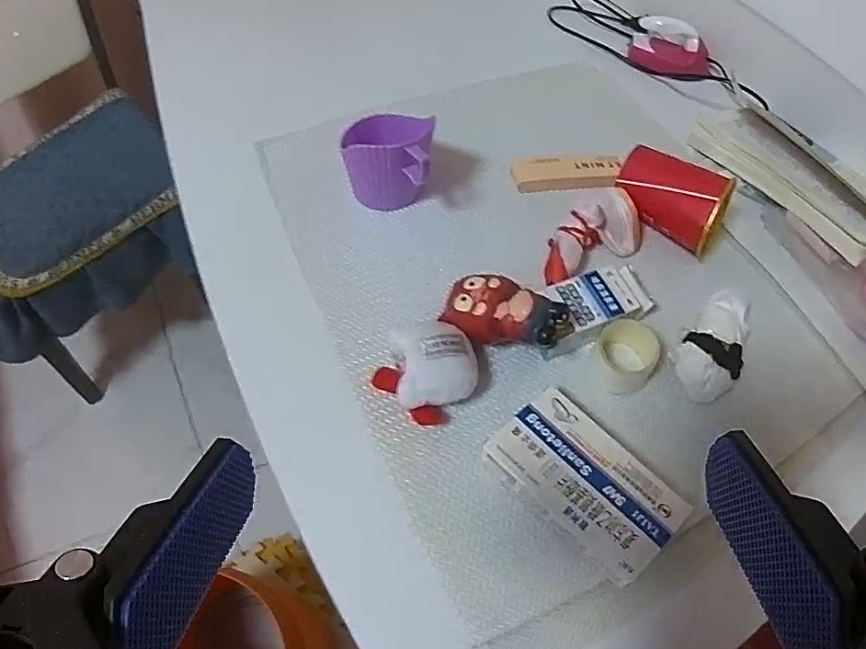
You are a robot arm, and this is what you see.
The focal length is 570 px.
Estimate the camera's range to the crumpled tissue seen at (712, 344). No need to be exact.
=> 32 cm, roughly.
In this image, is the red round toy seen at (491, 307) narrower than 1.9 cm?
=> no
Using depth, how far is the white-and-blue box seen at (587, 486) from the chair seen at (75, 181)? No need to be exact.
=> approx 97 cm
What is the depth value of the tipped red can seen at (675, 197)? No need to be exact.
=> Maybe 37 cm.
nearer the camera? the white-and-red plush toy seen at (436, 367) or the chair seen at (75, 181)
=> The white-and-red plush toy, I think.
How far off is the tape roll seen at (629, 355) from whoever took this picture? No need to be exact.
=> The tape roll seen at (629, 355) sits about 34 cm away.
